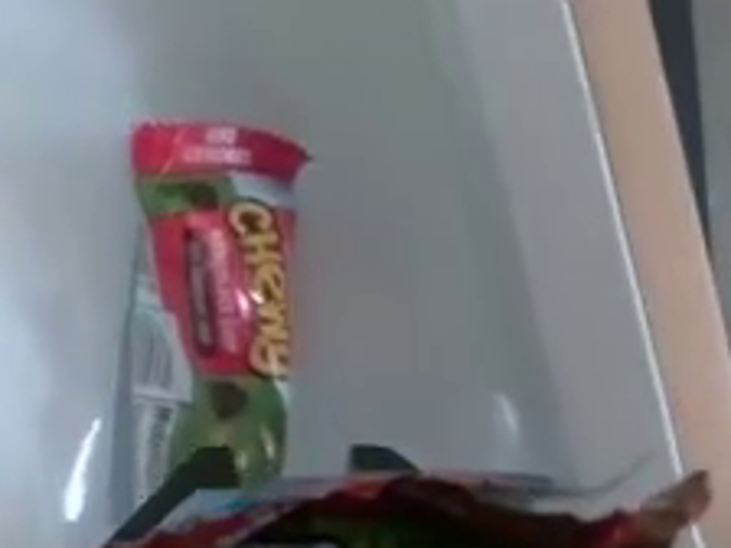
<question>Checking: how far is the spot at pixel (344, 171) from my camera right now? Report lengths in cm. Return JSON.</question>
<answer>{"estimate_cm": 21.6}</answer>
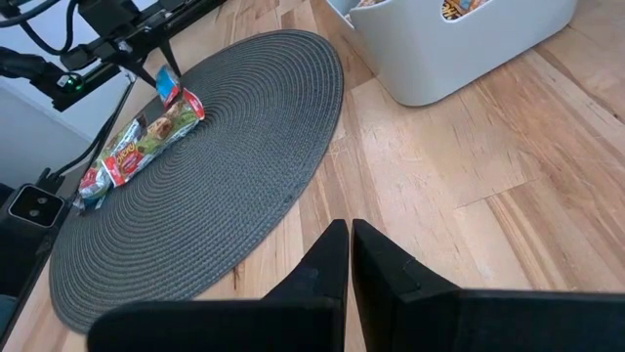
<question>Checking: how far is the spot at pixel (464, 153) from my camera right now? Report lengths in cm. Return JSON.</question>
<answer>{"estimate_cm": 18.3}</answer>
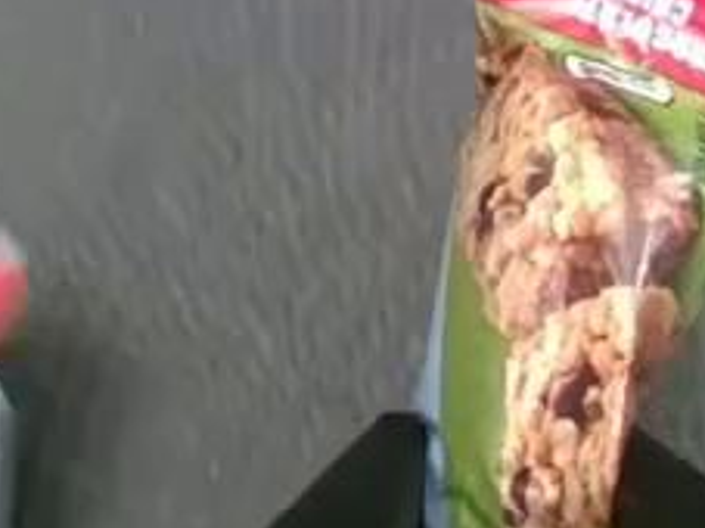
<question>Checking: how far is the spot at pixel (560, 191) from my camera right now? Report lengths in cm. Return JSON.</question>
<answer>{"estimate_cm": 8.9}</answer>
